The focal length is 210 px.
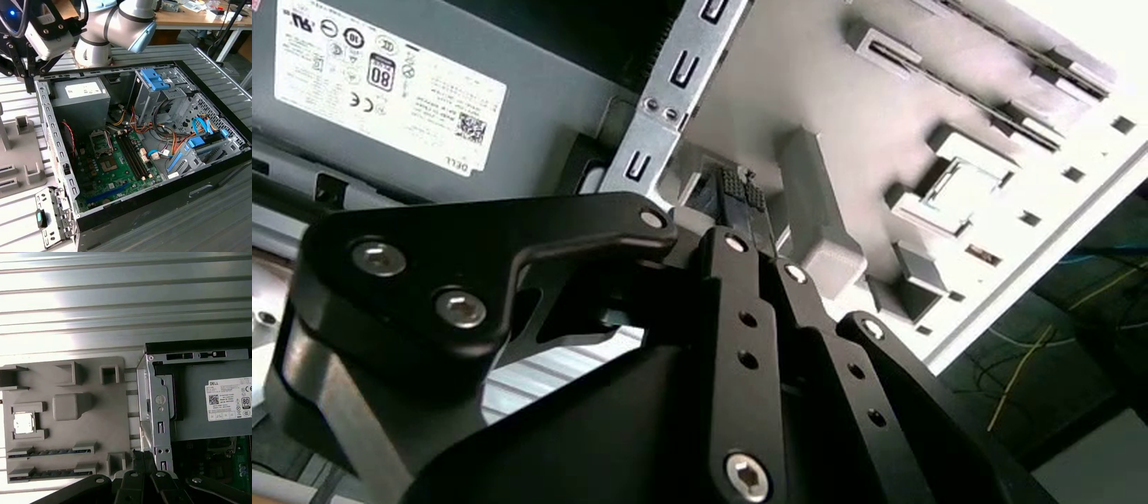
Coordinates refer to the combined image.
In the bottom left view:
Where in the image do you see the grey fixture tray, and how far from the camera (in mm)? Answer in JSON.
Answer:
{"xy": [91, 426], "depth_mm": 365}

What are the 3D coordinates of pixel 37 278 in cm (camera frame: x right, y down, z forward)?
(-16.4, -18.6, 38.6)

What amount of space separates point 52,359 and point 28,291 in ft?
0.447

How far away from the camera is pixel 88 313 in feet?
1.255

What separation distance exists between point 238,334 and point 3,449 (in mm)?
477

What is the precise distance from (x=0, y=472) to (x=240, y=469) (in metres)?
0.422

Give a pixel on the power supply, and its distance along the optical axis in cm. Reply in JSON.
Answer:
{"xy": [234, 404], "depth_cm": 21.5}

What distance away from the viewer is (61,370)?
370 mm

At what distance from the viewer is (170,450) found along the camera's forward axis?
0.649 feet

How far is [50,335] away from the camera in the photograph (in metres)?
0.381

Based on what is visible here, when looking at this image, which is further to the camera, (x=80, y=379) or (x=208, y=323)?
(x=208, y=323)

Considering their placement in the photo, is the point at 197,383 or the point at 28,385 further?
the point at 28,385

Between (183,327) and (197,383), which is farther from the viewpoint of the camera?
(183,327)

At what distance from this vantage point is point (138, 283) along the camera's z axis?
0.385m

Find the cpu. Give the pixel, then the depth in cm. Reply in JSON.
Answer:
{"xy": [23, 422], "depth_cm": 35.2}

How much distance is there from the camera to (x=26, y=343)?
0.380m

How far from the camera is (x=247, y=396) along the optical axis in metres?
0.216

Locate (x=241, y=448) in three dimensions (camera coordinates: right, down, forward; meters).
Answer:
(0.199, 0.122, 0.351)

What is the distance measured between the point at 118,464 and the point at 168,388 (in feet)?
0.698

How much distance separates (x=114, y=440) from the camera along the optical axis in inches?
14.35
